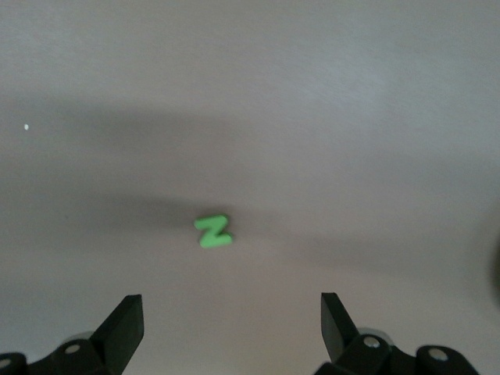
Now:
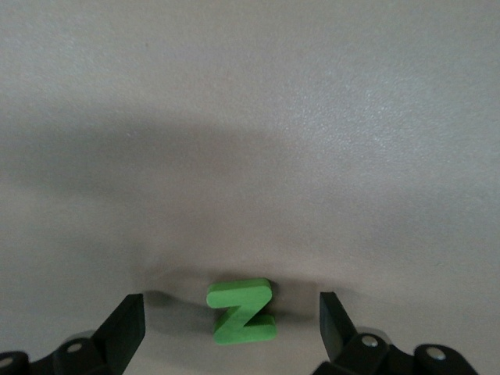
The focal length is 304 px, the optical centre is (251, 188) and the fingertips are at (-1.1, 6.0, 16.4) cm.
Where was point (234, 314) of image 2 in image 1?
[209, 231]
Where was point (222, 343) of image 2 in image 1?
[204, 245]
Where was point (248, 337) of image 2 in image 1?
[217, 242]
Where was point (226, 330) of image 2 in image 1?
[205, 239]
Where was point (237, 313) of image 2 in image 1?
[210, 230]
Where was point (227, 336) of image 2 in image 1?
[206, 242]
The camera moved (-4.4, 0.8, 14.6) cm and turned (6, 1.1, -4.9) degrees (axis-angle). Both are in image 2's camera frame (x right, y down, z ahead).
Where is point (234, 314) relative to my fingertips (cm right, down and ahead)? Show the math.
Same point in image 1: (209, 231)
Lens distortion: small
Corrected for the turn = (209, 231) rotated by (-6, -1.1, 4.9) degrees = (197, 260)
Disparity in y = 260 - 314 = -54 px
Pixels from centre = 260 - 188 = 72 px
Depth = (focal length * move down - pixels from centre * move ahead) / disparity = (304 * 0.8 - 72 * 14.6) / (-54) = (243.2 - 1051.2) / (-54) = -808 / (-54) = 15.0 cm
Right of the camera = (x - centre x) * depth / focal length = (234 - 251) * 15.0 / 304 = -0.8 cm
Down from the camera = (y - centre y) * depth / focal length = (314 - 188) * 15.0 / 304 = 6.2 cm
From the fingertips = (right, down, depth) - fingertips = (-0.8, 6.2, 15.0) - (-1.1, 6.0, 16.4) = (0.3, 0.2, -1.4) cm
Between the fingers? yes
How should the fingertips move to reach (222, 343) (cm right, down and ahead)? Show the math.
Same point in image 1: (204, 245)
Lens distortion: small
Corrected for the turn = (204, 245) rotated by (-6, -1.1, 4.9) degrees = (191, 274)
Disparity in y = 274 - 343 = -69 px
Pixels from centre = 274 - 188 = 86 px
Depth = (focal length * move down - pixels from centre * move ahead) / disparity = (304 * 0.8 - 86 * 14.6) / (-69) = (243.2 - 1255.6) / (-69) = -1012.4 / (-69) = 14.7 cm
Right of the camera = (x - centre x) * depth / focal length = (222 - 251) * 14.7 / 304 = -1.4 cm
Down from the camera = (y - centre y) * depth / focal length = (343 - 188) * 14.7 / 304 = 7.5 cm
From the fingertips = (right, down, depth) - fingertips = (-1.4, 7.5, 14.7) - (-1.1, 6.0, 16.4) = (-0.3, 1.5, -1.7) cm
Between the fingers? maybe
